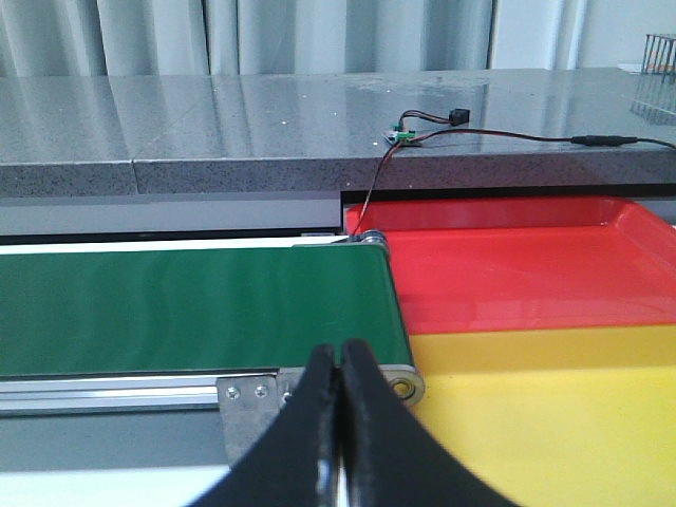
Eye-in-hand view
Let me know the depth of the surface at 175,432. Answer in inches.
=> 12
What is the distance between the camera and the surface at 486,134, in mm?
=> 611
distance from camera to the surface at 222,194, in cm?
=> 58
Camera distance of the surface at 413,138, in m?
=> 0.58
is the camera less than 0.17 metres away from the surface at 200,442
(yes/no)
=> no
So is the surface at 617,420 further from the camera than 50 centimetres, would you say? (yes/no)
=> no
